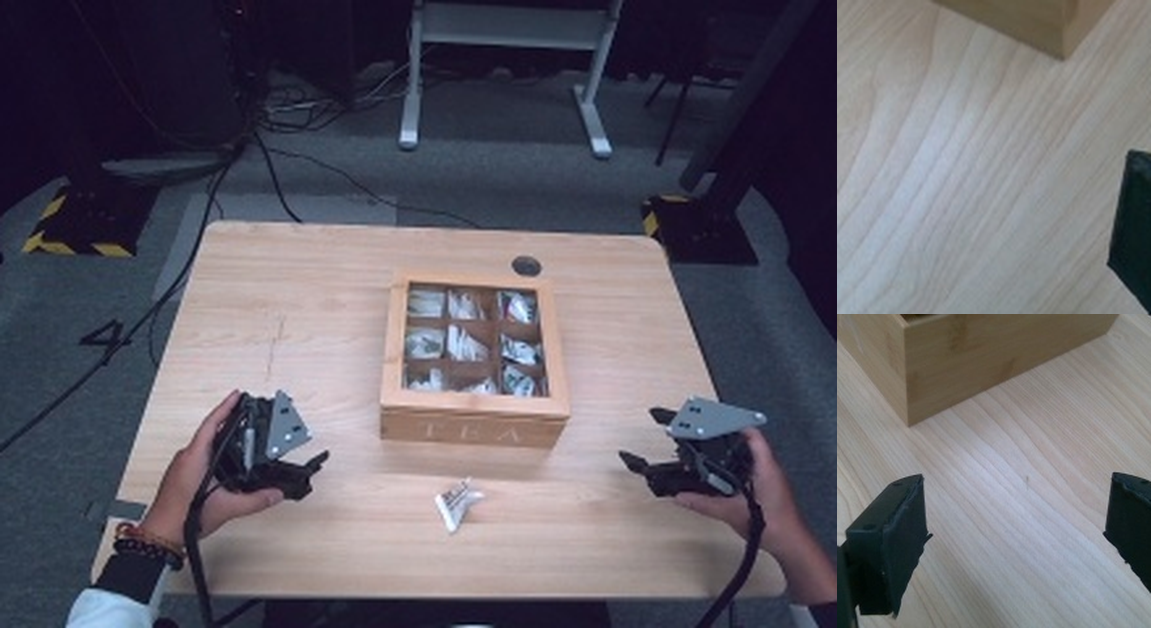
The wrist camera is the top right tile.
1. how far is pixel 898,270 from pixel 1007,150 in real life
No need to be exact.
59 mm.
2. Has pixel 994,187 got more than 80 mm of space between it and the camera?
Yes.
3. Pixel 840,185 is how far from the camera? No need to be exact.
191 mm.
